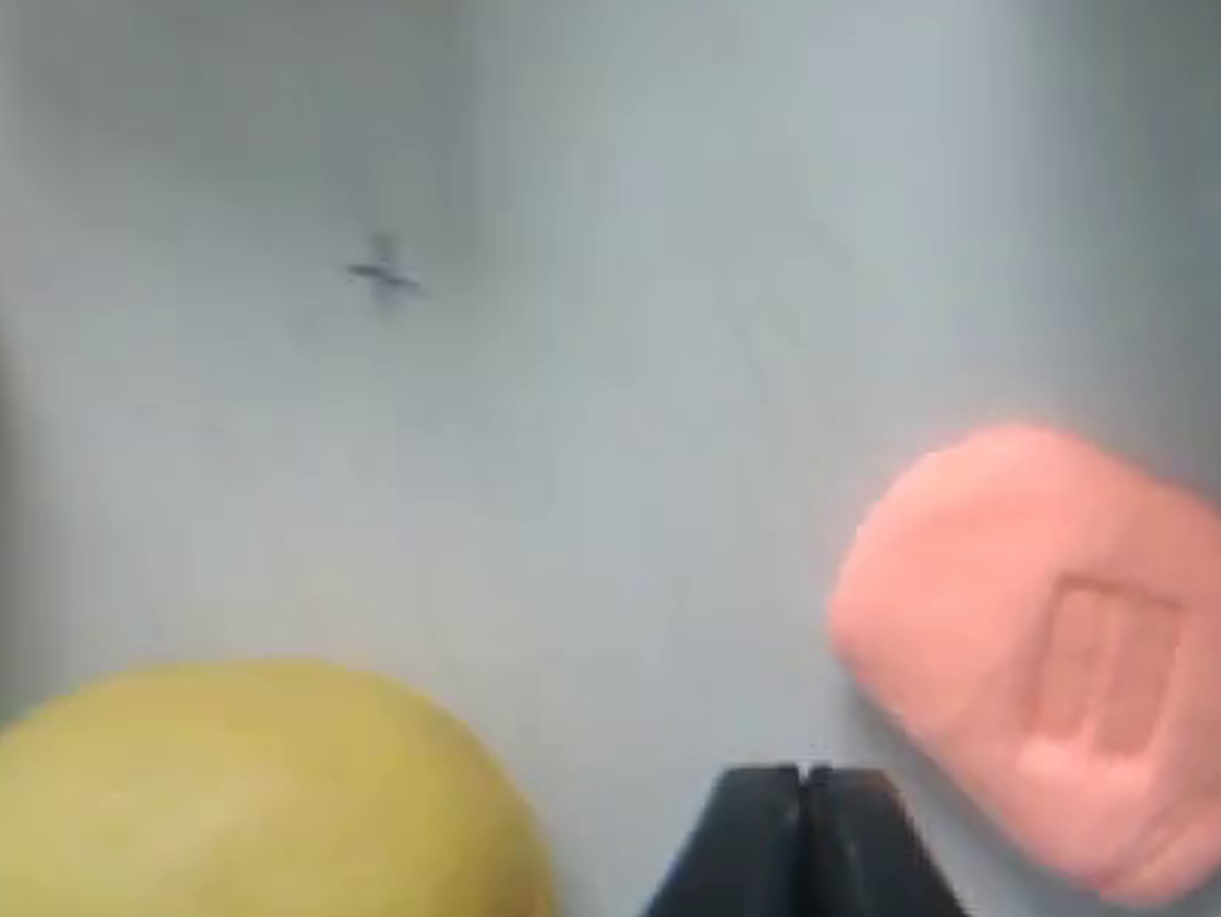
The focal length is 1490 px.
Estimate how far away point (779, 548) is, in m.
0.179
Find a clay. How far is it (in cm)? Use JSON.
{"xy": [1107, 669], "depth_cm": 16.4}
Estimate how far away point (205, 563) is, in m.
0.190
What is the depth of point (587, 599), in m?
0.185
